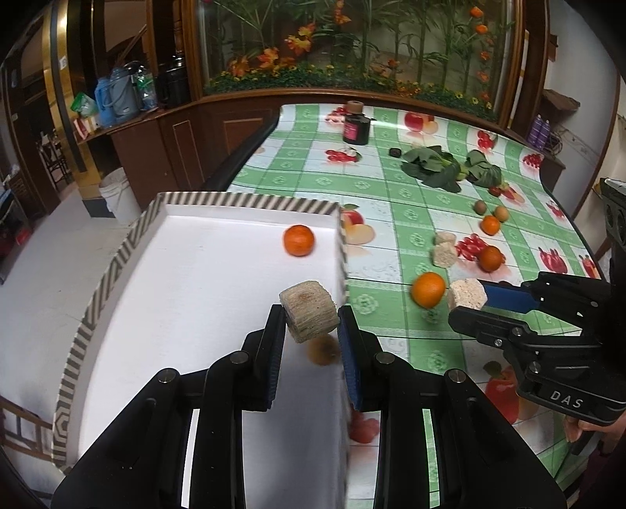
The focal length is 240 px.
Q1. Guess how far the surface at <189, 83> is from the lens. Give it in meters.
A1. 0.934

Q2. How long would a straight line from the surface at <135, 153> to the surface at <398, 97> be, in meters?
A2. 1.529

Q3. What depth would a depth sensor at the camera report for the surface at <398, 97>, in meters?
A3. 1.001

Q4. What distance separates the surface at <486, 346> from the surface at <331, 453>, in meters?
A4. 0.174

Q5. depth of the surface at <484, 219>
Give it in meters.
A5. 0.285

Q6. Could you figure out which of the surface at <135, 153> and the surface at <468, 291> is farther away?
A6. surface at <135, 153>

Q7. In this picture, how far from the camera is the surface at <486, 346>, in meters?
A7. 0.178

